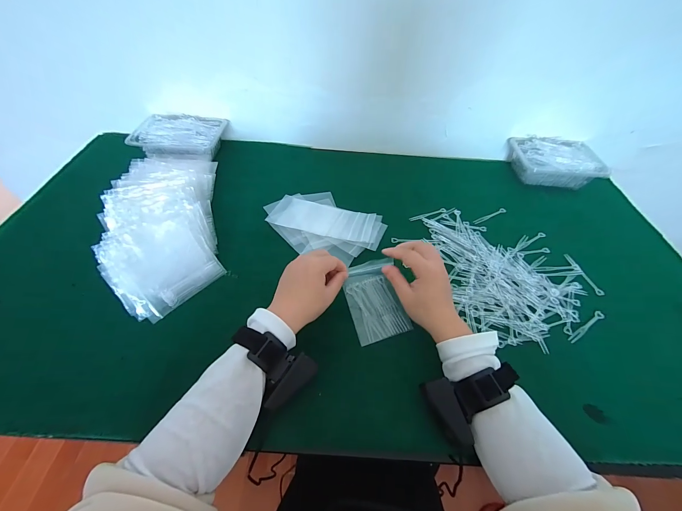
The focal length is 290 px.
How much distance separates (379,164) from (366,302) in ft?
1.330

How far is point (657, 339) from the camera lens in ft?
1.535

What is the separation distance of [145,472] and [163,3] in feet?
3.165

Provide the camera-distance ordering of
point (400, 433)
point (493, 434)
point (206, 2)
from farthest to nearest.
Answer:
point (206, 2) > point (400, 433) > point (493, 434)

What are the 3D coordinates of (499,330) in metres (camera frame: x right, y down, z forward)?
(0.231, 0.109, 0.425)

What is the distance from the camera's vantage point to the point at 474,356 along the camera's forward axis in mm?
341

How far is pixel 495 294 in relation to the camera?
45.7 cm

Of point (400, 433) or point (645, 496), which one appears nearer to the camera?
point (400, 433)

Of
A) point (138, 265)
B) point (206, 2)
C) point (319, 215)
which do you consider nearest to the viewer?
point (138, 265)

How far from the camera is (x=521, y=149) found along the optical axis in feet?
2.077

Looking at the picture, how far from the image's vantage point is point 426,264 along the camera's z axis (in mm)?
368

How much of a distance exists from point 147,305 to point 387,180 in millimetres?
529

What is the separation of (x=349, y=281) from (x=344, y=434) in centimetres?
19.9

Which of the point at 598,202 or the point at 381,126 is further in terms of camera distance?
the point at 381,126

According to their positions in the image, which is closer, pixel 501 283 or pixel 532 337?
pixel 532 337

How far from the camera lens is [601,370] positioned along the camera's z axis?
0.543 metres

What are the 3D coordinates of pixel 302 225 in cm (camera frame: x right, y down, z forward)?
(-7.0, -5.4, 52.7)

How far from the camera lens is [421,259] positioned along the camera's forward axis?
0.373 m

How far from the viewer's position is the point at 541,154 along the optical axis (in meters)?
0.615

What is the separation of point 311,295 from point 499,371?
0.766ft

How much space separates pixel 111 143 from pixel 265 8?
50.1 cm

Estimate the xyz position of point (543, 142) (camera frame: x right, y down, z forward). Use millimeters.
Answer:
(442, -246, 637)

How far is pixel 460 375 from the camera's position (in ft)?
1.121
